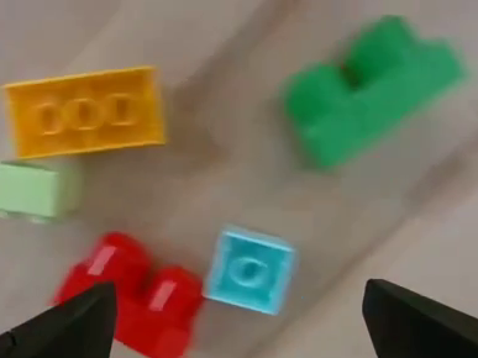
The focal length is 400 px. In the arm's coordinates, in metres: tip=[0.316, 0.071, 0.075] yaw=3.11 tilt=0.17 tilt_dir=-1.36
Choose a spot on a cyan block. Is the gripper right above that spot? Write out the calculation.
Cyan block: at (253, 268)
Spot straight below the gripper: (236, 240)
Gap right in the picture ≈ 0.008 m
Gap up in the picture ≈ -0.013 m
Picture right, in the arm's axes = (cos(yaw), sin(yaw)) = (cos(3.11), sin(3.11)) = (-1.000, 0.032)
Picture up, in the arm's axes = (-sin(yaw), cos(yaw)) = (-0.032, -1.000)
Move = gap right × picture right + gap up × picture up = 0.008 × (-1.000, 0.032) + (-0.013) × (-0.032, -1.000) = (-0.008, 0.013) m
Target = tip + move = (0.316, 0.071) + (-0.008, 0.013) = (0.308, 0.084) m
Length of the move = √((-0.008)² + 0.013²) = 0.015 m
Lined up (within 0.02 m)? 0.015 < 0.02, so yes
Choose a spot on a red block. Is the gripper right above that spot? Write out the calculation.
Red block: at (136, 308)
Spot straight below the gripper: (236, 240)
Gap right in the picture ≈ -0.043 m
Gap up in the picture ≈ -0.028 m
Picture right, in the arm's axes = (cos(yaw), sin(yaw)) = (cos(3.11), sin(3.11)) = (-1.000, 0.032)
Picture up, in the arm's axes = (-sin(yaw), cos(yaw)) = (-0.032, -1.000)
Move = gap right × picture right + gap up × picture up = -0.043 × (-1.000, 0.032) + (-0.028) × (-0.032, -1.000) = (0.044, 0.027) m
Target = tip + move = (0.316, 0.071) + (0.044, 0.027) = (0.360, 0.098) m
Length of the move = √(0.044² + 0.027²) = 0.052 m
Lined up (within 0.02 m)? 0.052 ≥ 0.02, so no
